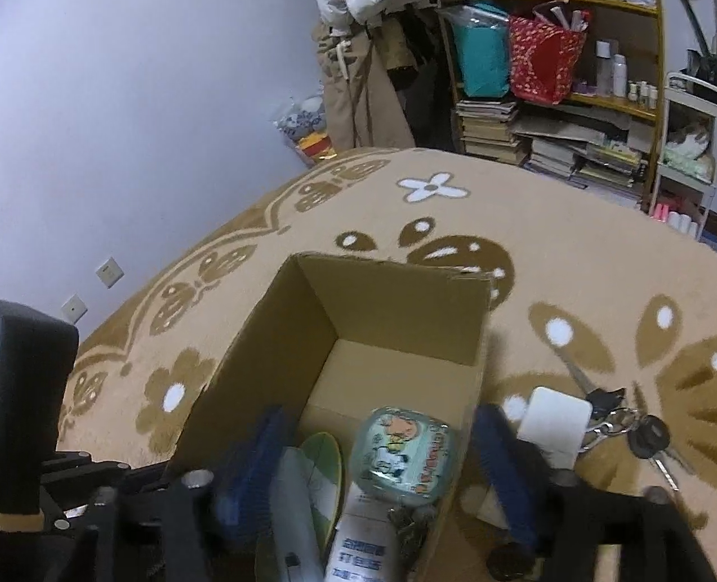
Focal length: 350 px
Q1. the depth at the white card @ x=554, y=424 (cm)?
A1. 20.3 centimeters

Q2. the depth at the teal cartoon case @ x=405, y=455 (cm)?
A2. 16.9 centimeters

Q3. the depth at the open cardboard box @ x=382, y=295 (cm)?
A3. 24.4 centimeters

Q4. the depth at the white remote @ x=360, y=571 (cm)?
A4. 14.7 centimeters

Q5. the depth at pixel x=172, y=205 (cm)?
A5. 113.3 centimeters

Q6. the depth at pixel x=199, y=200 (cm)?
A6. 119.1 centimeters

